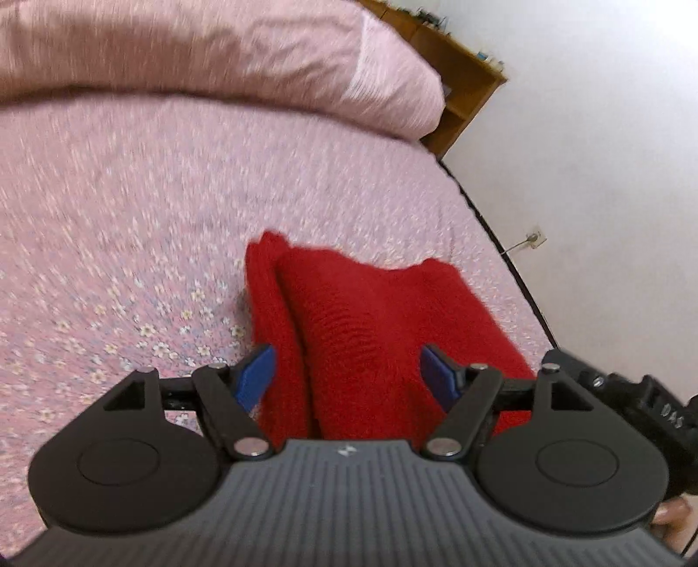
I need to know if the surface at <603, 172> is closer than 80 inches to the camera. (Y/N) Y
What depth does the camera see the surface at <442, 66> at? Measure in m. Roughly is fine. 1.61 meters
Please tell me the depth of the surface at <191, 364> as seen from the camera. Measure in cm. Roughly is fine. 22 centimeters
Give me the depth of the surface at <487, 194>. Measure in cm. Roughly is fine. 175 centimeters
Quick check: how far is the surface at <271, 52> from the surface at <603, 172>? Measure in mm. 1558 millimeters
